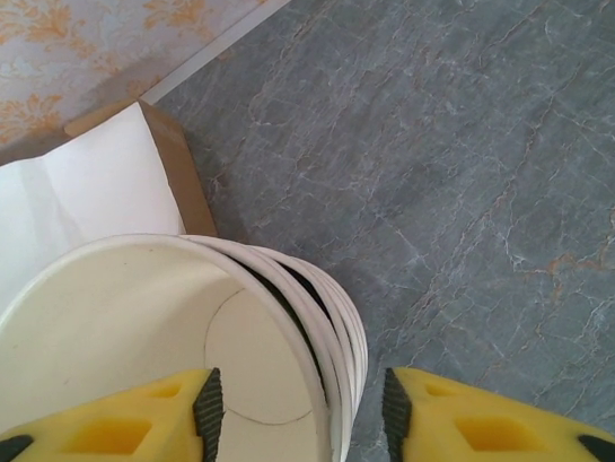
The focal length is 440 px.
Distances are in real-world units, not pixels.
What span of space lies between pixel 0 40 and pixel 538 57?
340 mm

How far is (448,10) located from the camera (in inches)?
11.90

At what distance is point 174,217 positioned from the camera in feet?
0.907

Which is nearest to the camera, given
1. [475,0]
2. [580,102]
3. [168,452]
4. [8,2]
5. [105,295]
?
[168,452]

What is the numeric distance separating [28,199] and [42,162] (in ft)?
0.094

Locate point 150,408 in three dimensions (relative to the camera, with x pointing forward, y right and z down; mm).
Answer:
(72, -26, 29)

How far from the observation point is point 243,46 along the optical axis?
0.333 metres

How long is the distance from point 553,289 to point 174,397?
10.20 inches

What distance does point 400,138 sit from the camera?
11.80 inches

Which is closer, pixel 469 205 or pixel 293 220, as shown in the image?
pixel 469 205

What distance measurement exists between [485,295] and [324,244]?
0.353ft

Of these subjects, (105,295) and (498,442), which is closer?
(498,442)

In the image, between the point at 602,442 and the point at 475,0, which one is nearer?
the point at 602,442

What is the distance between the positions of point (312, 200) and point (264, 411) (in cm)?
15.5

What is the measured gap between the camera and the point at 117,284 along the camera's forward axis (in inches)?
4.79

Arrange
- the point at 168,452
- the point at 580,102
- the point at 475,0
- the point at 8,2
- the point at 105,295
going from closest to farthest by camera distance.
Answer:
the point at 168,452 → the point at 105,295 → the point at 8,2 → the point at 580,102 → the point at 475,0

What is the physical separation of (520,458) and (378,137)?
263 millimetres

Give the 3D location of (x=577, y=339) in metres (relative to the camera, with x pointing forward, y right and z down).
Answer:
(0.263, 0.160, 0.064)

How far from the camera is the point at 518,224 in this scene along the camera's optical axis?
277 millimetres

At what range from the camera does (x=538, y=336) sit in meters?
0.268

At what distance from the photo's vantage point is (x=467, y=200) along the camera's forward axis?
0.286m

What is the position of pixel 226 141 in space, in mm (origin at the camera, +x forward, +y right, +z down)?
(328, -61, -67)

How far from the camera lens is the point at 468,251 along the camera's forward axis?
0.925 ft
